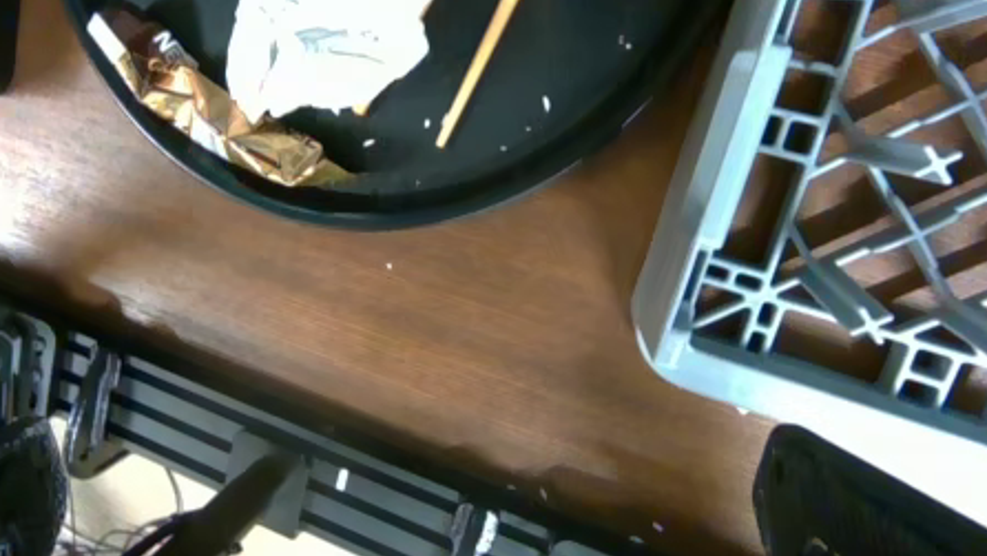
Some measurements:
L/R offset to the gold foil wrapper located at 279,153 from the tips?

6.1cm left.

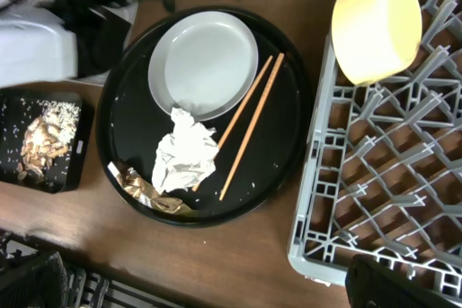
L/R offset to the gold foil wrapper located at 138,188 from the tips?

10.5cm left.

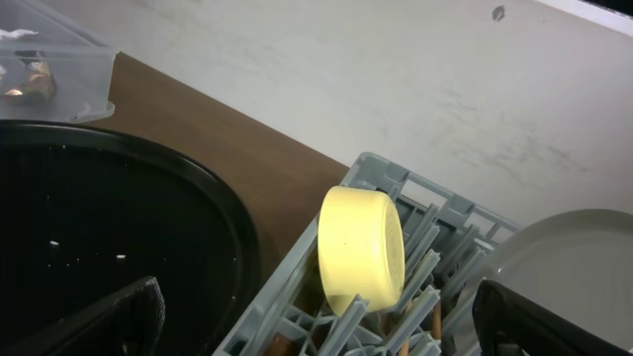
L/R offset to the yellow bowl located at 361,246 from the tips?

3.5cm right.

